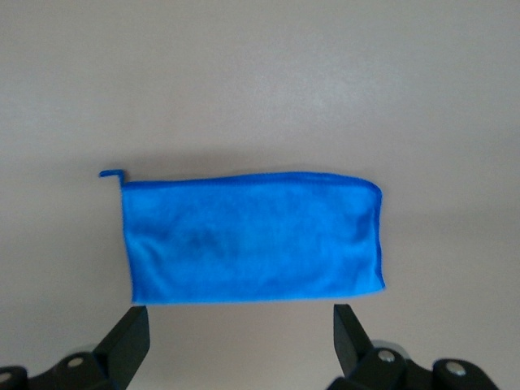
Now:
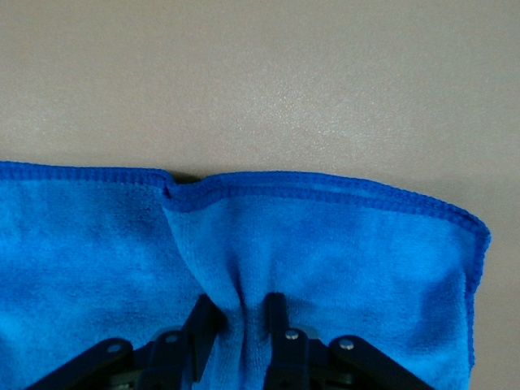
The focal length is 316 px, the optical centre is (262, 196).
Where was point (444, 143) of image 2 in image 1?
[357, 154]
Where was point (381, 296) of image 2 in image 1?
[334, 222]
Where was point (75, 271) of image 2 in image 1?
[207, 222]
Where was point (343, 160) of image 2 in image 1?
[314, 166]
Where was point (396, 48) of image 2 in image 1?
[333, 115]
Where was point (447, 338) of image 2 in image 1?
[362, 237]
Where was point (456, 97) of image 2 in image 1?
[361, 134]
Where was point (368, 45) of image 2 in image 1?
[320, 116]
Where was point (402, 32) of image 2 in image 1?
[335, 109]
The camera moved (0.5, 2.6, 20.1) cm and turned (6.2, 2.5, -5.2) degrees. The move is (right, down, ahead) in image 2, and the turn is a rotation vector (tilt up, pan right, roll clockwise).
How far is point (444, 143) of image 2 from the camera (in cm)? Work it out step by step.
In image 1: (357, 154)
Lens distortion: small
Without the rotation = (357, 154) rotated by (-6.2, -2.5, 5.2) degrees = (343, 197)
Disparity in x = 343 - 444 = -101 px
Pixels from centre = 343 - 262 = 81 px
Depth = (focal length × move right - pixels from centre × move ahead) / disparity = (316 × 0.5 - 81 × 20.1) / (-101) = (158 - 1628.1) / (-101) = -1470.1 / (-101) = 14.6 cm
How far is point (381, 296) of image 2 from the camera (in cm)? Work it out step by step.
In image 1: (334, 222)
Lens distortion: small
Without the rotation = (334, 222) rotated by (-6.2, -2.5, 5.2) degrees = (316, 262)
Disparity in x = 316 - 381 = -65 px
Pixels from centre = 316 - 262 = 54 px
Depth = (focal length × move right - pixels from centre × move ahead) / disparity = (316 × 0.5 - 54 × 20.1) / (-65) = (158 - 1085.4) / (-65) = -927.4 / (-65) = 14.3 cm
